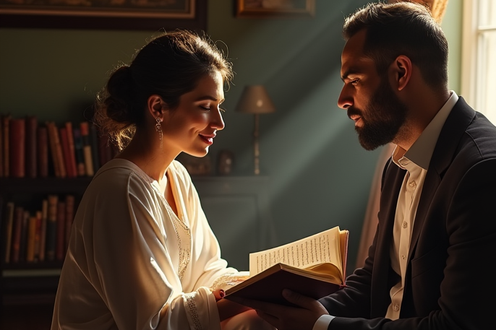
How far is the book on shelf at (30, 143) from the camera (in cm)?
461.3
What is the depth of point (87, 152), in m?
4.68
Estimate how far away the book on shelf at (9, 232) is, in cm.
464.1
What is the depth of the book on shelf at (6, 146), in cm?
458.2
